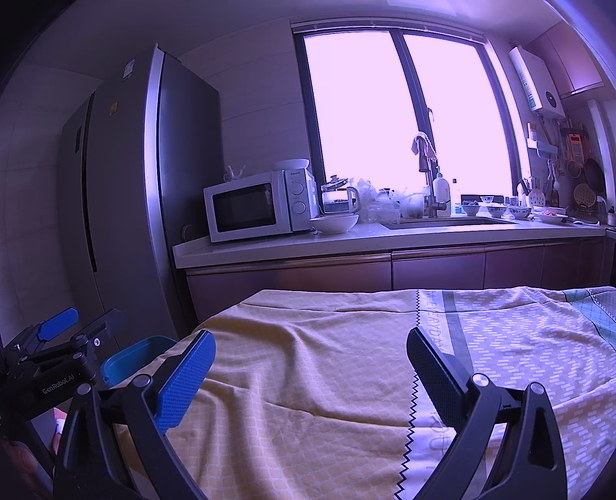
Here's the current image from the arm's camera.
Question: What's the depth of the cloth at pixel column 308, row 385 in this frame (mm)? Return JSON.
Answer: {"result_mm": 238}

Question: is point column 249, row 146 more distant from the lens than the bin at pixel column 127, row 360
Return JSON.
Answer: {"result": true}

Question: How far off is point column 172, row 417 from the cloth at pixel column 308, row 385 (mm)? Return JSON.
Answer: {"result_mm": 197}

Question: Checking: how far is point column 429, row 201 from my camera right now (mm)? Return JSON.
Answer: {"result_mm": 1048}

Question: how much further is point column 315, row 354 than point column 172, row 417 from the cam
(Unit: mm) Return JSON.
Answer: {"result_mm": 238}

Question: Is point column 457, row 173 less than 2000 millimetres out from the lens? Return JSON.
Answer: {"result": true}

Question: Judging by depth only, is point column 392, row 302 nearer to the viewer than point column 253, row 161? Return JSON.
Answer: {"result": true}

